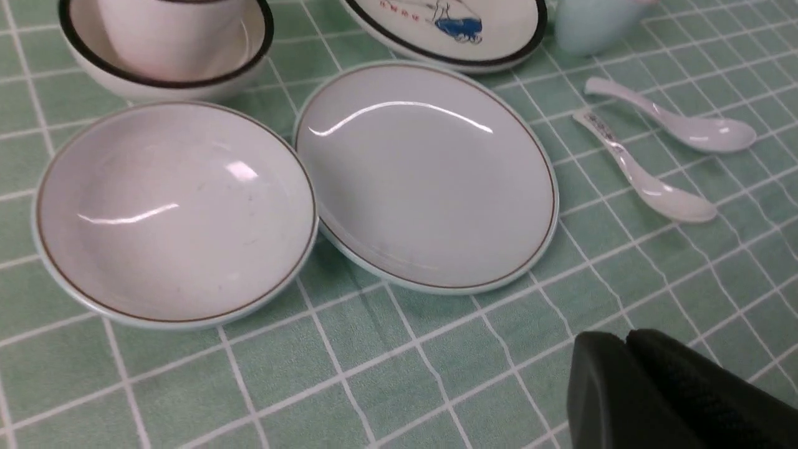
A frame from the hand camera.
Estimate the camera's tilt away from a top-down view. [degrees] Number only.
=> 35
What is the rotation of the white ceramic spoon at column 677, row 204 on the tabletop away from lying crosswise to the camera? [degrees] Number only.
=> 50
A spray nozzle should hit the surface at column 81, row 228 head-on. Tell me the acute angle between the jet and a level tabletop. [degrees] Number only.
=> 27
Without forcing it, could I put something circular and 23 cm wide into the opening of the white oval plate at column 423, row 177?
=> Nope.
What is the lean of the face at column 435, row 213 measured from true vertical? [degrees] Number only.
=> 88
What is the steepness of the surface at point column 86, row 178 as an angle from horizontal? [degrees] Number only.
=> 66
